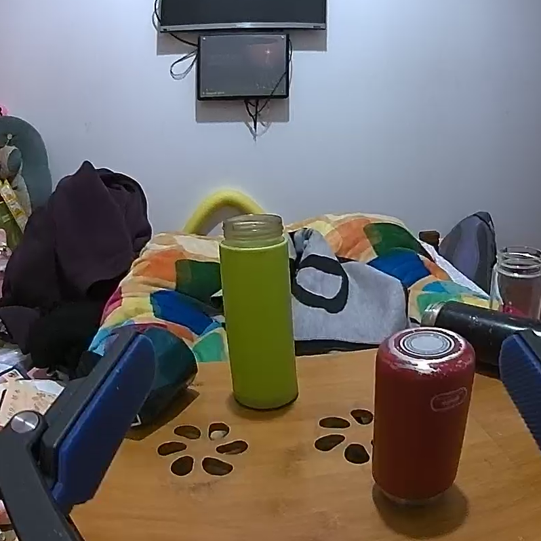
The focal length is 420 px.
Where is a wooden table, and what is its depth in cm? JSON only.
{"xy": [275, 530], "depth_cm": 22.2}
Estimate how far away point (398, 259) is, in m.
1.02
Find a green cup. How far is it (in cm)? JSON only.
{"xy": [258, 313], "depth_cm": 35.5}
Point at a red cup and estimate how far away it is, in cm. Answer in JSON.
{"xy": [422, 418], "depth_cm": 21.3}
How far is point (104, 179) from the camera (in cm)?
106.0
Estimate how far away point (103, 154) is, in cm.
170.9
